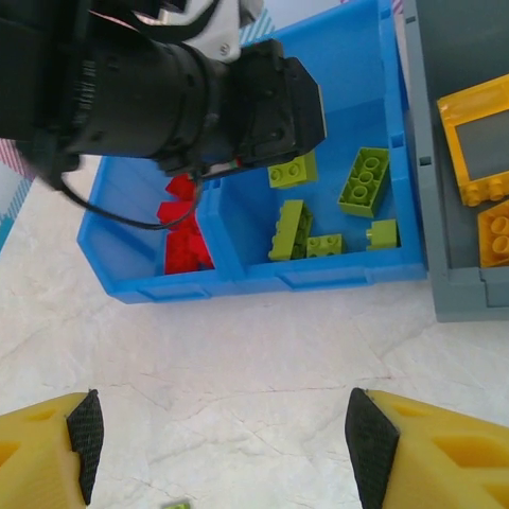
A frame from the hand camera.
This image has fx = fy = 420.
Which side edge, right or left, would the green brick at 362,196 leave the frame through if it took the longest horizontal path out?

Left.

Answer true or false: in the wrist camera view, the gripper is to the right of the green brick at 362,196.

False.

